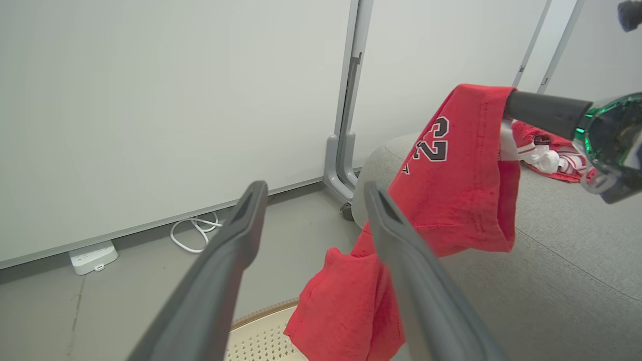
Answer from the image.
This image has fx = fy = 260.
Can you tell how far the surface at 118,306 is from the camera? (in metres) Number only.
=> 0.565
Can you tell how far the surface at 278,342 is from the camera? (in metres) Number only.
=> 0.473
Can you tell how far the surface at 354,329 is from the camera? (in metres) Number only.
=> 0.270
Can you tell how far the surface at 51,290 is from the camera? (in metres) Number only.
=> 0.576
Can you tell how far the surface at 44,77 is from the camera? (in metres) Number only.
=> 0.430
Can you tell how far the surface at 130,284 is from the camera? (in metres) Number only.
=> 0.612
